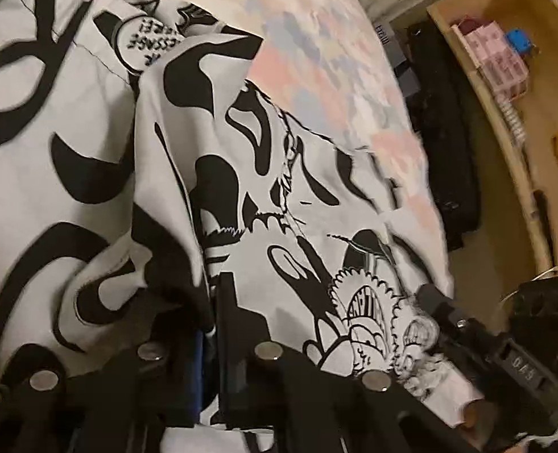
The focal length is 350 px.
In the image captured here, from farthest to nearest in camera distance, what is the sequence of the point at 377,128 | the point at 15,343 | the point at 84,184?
the point at 377,128 > the point at 84,184 > the point at 15,343

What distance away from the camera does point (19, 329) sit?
0.089 metres

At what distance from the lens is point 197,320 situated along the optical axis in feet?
0.310

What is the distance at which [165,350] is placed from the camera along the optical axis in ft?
0.260

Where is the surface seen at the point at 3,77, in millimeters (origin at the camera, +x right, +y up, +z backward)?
(-107, 58, -98)

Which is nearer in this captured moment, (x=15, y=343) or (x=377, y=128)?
(x=15, y=343)

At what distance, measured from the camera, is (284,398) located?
6.7 centimetres

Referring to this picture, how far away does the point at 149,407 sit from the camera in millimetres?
63

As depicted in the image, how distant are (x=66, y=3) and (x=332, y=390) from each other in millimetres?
193

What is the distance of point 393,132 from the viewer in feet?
2.184

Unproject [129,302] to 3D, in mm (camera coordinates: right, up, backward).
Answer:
(-50, -27, -111)

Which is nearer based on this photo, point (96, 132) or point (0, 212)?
point (0, 212)

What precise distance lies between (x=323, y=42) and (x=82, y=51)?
47.4 cm

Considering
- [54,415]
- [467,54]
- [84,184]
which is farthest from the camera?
[467,54]

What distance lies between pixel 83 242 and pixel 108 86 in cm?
7.6

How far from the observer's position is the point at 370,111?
0.584 metres

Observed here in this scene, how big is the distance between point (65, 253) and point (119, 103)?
0.075 metres

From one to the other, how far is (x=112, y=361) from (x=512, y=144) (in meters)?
1.416

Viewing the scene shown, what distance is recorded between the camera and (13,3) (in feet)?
0.321

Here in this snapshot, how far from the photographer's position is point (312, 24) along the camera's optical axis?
1.678 ft

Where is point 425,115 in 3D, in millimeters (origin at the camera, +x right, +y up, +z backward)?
(605, 422, -1277)

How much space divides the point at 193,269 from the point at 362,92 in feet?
1.880

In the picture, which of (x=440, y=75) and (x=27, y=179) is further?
(x=440, y=75)
